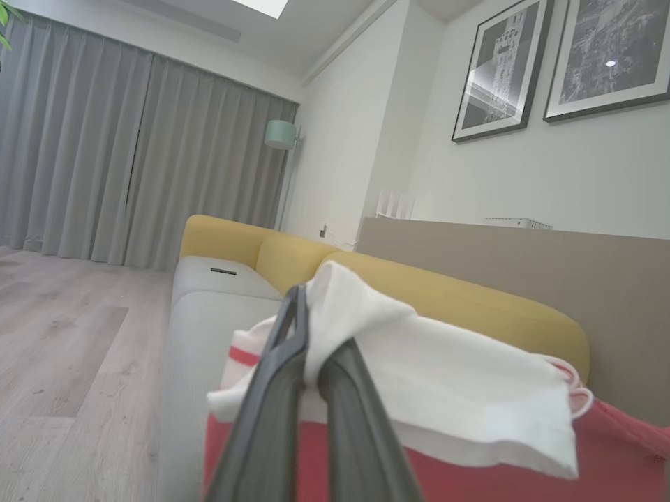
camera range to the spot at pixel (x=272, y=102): 3.69m
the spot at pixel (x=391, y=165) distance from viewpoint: 2.09m
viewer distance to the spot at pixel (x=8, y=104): 2.71m
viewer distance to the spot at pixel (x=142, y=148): 3.20m
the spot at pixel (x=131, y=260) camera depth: 3.25m
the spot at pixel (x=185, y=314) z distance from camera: 1.23m
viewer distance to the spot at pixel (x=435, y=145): 2.00m
